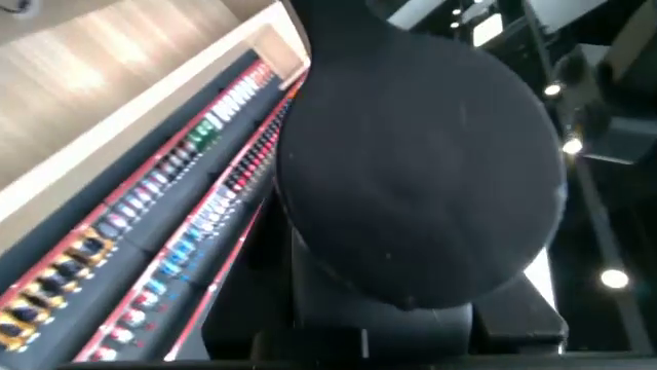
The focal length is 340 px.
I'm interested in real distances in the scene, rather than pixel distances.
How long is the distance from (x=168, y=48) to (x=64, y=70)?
267mm

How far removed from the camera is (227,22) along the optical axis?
1083mm

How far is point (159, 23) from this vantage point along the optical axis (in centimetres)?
89.4

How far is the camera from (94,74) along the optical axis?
722 mm

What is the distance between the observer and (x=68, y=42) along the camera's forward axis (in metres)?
0.708

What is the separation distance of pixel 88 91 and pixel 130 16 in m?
0.270

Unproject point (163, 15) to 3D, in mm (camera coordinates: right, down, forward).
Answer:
(-454, -467, 914)

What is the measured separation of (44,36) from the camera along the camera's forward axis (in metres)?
0.681

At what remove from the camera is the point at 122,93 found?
29.57 inches

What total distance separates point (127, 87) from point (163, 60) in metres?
0.143

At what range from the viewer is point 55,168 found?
0.480 m

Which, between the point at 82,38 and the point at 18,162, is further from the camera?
the point at 82,38

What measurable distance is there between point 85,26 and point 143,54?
0.398 ft

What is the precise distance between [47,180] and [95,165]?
0.082 meters

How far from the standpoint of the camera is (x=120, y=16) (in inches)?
32.30

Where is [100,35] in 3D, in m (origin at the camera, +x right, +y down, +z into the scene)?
(-0.526, -0.346, 0.764)

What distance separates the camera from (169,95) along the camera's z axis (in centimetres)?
66.3

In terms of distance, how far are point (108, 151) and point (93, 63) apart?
0.310 meters

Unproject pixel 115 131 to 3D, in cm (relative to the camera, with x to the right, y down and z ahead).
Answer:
(-36.0, -9.2, 56.3)
